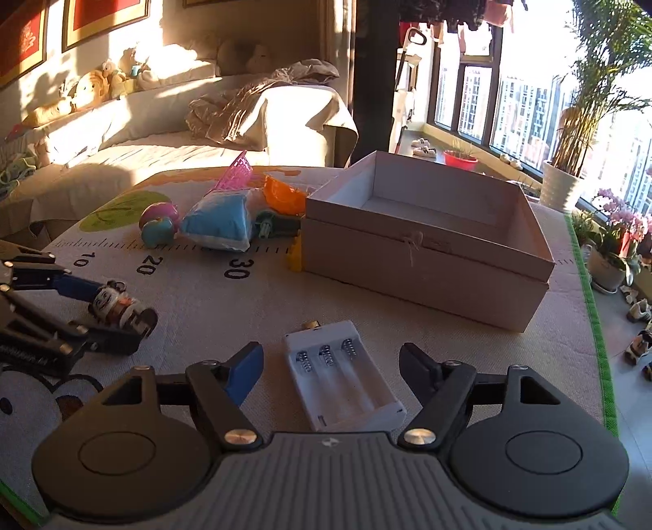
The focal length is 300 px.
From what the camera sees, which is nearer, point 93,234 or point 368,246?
point 368,246

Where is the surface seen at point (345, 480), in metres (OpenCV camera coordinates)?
(0.003, 0.036, 0.045)

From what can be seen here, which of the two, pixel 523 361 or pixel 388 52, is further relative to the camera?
pixel 388 52

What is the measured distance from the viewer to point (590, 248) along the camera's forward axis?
1277 millimetres

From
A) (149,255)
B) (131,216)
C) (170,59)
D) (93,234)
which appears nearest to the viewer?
(149,255)

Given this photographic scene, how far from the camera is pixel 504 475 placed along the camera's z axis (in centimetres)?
4.0

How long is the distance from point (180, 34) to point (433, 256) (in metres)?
1.876

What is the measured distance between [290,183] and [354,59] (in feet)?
3.577

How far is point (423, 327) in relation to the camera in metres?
0.219

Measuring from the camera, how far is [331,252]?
0.800ft

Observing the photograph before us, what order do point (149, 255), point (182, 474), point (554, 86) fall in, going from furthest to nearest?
point (554, 86)
point (149, 255)
point (182, 474)

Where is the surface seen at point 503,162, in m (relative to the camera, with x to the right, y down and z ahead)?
(1.553, -1.020, 2.257)

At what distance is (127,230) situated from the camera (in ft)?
1.070

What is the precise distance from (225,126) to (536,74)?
268.4cm

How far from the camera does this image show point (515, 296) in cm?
19.8

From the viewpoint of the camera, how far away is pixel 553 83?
5.407ft

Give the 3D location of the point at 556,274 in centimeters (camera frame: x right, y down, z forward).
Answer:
(24.9, -0.3, 26.7)

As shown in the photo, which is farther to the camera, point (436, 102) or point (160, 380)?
point (436, 102)

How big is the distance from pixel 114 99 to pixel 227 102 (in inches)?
32.57

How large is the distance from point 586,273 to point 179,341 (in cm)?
41.1

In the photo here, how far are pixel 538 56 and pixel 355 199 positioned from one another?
2888mm

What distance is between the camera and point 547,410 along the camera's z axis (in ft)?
0.181

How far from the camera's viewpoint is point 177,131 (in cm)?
128.8
